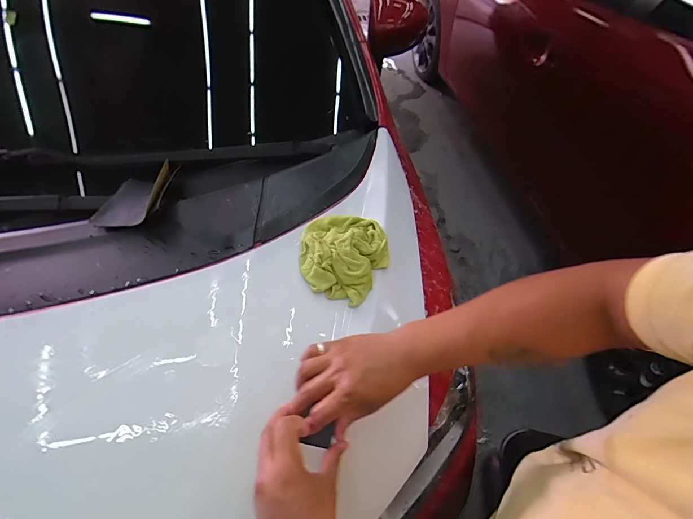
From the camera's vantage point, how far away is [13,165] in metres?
0.606

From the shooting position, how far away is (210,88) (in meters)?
2.075

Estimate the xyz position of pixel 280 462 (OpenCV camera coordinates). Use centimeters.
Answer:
(-6.3, 19.5, 33.9)

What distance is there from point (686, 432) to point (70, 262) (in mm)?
726

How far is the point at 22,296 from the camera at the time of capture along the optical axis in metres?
0.507

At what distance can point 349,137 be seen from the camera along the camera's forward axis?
2.448 ft

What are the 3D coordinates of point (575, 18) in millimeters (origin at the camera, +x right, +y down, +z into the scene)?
(1191, -1256, 1840)

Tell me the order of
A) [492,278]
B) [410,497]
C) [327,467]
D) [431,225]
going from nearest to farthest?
[327,467] < [410,497] < [431,225] < [492,278]

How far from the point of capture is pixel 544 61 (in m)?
1.506

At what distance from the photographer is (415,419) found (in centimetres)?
53.7

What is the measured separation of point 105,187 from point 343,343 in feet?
1.820

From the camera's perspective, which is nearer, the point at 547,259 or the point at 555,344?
the point at 555,344

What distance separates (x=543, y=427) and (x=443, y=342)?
1338mm

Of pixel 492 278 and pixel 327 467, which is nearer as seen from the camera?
pixel 327 467

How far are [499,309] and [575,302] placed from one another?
72mm

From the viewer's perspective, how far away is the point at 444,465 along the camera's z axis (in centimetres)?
63.0

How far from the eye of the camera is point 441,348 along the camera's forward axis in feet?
1.309

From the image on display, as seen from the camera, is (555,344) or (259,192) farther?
(259,192)

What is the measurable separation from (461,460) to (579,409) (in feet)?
3.371

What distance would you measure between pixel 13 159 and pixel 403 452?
81.6 cm

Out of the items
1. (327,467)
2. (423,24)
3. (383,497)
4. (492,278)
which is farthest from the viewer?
(492,278)

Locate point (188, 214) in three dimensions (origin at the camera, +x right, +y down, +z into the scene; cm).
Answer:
(-26.3, -7.6, 59.0)

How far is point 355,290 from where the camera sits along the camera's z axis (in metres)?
0.550
